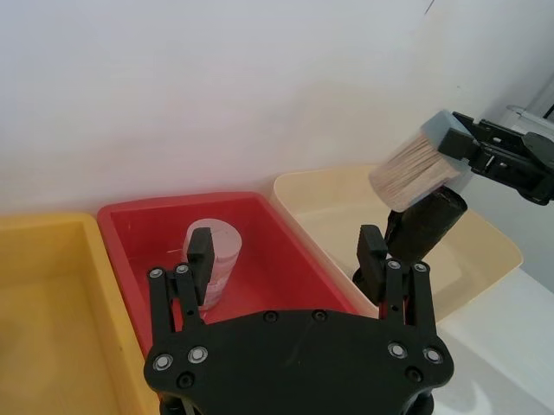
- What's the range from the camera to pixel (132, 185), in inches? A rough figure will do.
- 13 in.
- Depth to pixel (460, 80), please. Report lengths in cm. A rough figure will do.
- Close to 63 cm.
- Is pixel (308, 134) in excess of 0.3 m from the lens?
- yes
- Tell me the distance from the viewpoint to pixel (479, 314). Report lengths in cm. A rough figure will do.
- Roughly 55 cm.
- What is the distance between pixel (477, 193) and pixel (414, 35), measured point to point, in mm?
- My estimate is 640 mm.
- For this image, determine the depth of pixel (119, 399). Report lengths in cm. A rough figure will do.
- The depth is 25 cm.
